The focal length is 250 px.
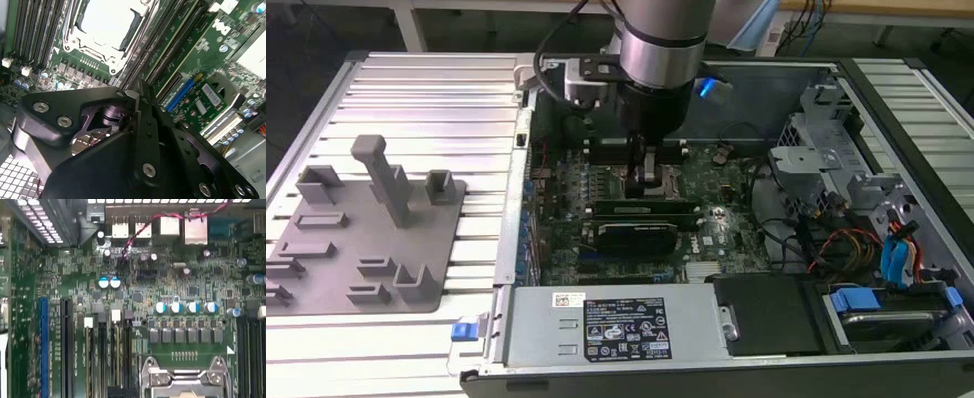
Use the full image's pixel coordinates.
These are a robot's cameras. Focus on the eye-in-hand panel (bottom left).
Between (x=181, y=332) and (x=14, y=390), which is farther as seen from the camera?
(x=181, y=332)

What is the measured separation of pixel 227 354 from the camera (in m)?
0.21

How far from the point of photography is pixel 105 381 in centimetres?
20.0

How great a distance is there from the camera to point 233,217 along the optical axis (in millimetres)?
204

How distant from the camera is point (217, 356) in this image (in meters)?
0.21

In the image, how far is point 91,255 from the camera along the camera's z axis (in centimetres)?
20.7

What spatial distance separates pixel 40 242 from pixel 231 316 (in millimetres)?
163

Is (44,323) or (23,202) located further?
(44,323)

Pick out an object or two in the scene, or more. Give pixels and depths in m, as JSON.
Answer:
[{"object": "processor socket", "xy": [189, 396], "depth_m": 0.203}]

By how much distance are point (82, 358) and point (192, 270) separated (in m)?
0.12

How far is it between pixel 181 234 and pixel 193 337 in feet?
0.27

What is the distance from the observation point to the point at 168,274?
213 millimetres

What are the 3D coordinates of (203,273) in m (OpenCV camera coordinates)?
(0.058, -0.021, 0.216)

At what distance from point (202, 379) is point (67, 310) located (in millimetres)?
122

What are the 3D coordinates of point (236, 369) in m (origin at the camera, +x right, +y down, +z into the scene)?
(0.085, 0.059, 0.215)

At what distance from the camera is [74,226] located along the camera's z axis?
0.18 meters

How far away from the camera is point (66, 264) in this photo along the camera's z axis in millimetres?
204

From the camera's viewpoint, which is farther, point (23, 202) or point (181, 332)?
point (181, 332)
